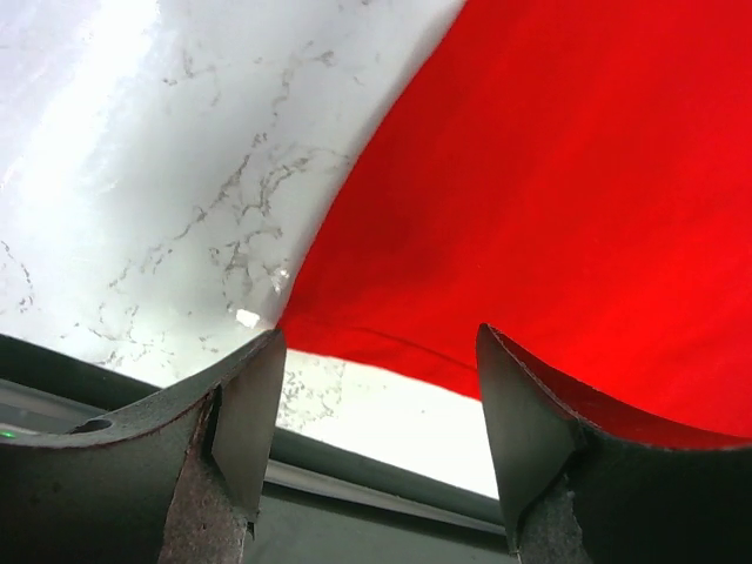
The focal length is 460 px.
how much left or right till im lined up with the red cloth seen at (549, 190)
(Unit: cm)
6.0cm to the right.
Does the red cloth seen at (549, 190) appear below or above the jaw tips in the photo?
Above.
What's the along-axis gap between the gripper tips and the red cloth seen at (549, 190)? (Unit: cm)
4.6cm.
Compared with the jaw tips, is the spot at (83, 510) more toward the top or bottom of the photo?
Bottom.
